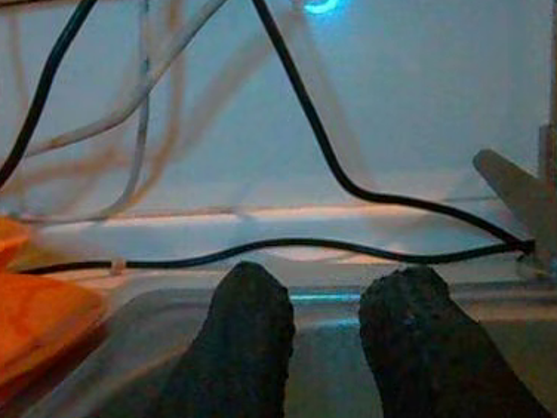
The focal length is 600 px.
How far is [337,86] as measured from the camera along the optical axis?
1.277 ft

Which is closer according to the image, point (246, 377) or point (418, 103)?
point (246, 377)

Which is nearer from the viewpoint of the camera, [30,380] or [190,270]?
[30,380]

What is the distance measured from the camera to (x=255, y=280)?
99mm

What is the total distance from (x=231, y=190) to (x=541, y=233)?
208 mm

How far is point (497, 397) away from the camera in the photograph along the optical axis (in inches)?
2.58

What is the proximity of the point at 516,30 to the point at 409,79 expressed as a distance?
0.222ft

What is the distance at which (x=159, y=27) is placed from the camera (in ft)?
1.287

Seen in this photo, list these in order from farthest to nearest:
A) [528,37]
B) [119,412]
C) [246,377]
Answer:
[528,37], [119,412], [246,377]

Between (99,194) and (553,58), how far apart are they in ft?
1.029

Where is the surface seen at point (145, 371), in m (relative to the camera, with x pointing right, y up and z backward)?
(-0.067, -0.081, -0.291)

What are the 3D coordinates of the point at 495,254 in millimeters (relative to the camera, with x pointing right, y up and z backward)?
(133, -28, -362)

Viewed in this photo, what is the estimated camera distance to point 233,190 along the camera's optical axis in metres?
0.418

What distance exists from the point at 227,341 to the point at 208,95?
0.348 meters

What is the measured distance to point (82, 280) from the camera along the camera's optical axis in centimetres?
40.6

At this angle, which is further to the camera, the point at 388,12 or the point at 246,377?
the point at 388,12

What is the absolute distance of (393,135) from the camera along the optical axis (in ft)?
1.273

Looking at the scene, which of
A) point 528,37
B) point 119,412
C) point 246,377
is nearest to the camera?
point 246,377

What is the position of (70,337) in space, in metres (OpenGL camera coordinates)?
(-0.107, -0.066, -0.299)

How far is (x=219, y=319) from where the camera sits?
0.085 meters

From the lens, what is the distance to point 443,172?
385mm

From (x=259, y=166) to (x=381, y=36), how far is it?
11.6 centimetres

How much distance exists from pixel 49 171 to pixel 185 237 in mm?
119
